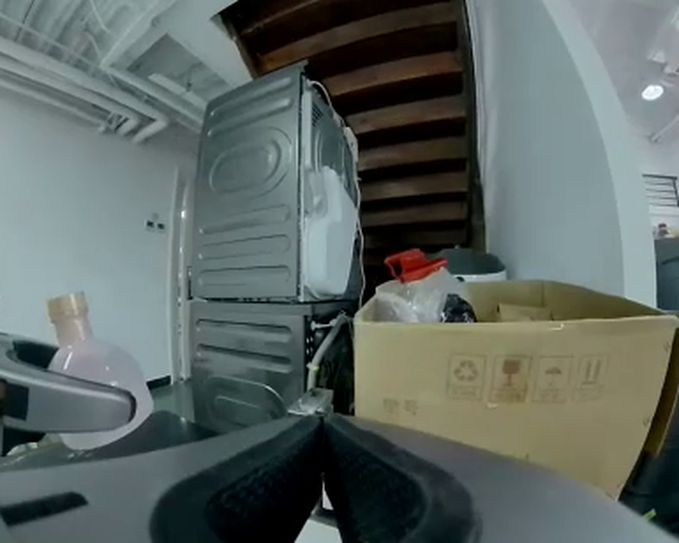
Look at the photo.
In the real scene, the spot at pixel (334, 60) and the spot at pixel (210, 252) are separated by one thousand three hundred twenty-five millimetres, point to point.
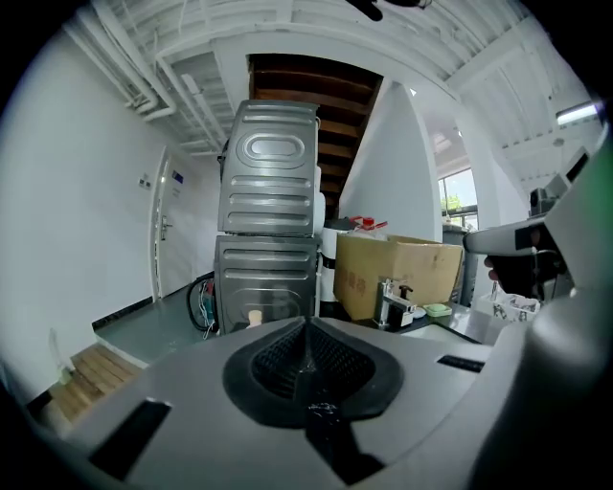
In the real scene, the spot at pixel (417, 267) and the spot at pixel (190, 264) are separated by two thousand nine hundred forty-one millimetres, point to point.
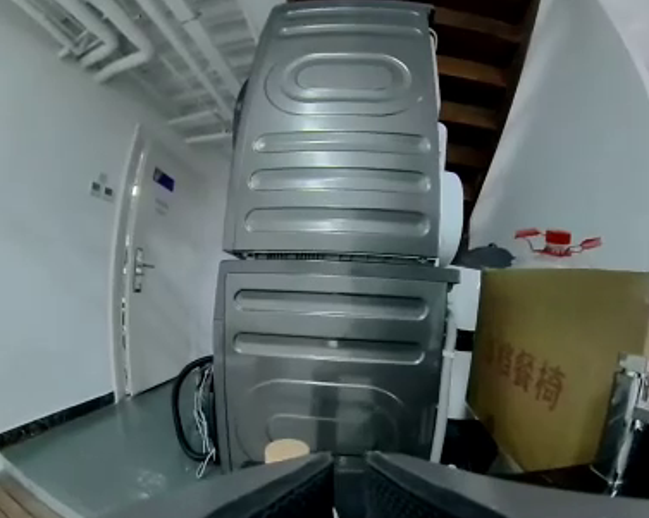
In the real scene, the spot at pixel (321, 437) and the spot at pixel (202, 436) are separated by nine hundred twenty-five millimetres, point to point.
